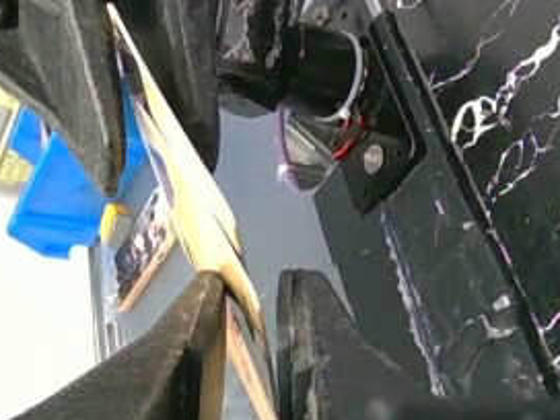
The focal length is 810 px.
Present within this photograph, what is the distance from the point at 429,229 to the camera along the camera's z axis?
485 millimetres

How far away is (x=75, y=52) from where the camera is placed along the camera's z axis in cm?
14.8

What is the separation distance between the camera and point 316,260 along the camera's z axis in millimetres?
587

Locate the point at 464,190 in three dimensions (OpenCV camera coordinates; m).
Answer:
(0.106, -0.011, 0.466)

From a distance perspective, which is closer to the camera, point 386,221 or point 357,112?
point 386,221

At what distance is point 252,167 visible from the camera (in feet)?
2.299

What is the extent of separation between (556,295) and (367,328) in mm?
152

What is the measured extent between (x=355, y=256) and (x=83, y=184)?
0.493 m

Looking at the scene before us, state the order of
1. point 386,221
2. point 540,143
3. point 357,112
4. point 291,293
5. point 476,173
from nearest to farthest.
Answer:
point 291,293
point 540,143
point 476,173
point 386,221
point 357,112

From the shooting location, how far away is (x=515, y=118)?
436mm

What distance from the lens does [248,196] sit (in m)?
0.696

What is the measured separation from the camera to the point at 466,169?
464 millimetres

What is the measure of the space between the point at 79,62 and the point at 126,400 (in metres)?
0.081

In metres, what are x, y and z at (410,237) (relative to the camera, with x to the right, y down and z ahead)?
(0.081, 0.017, 0.499)

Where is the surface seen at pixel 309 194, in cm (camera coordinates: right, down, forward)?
(2.3, -1.2, 60.8)

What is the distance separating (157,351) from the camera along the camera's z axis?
10.0 centimetres

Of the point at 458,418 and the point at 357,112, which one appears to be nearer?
the point at 458,418

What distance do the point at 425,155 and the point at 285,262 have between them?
168 millimetres

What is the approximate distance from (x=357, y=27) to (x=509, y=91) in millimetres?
168

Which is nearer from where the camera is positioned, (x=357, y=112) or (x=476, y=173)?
(x=476, y=173)

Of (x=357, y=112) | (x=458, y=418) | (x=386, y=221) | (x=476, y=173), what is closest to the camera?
(x=458, y=418)

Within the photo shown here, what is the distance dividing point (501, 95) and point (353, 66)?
0.125m

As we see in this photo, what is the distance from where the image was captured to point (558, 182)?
403 millimetres
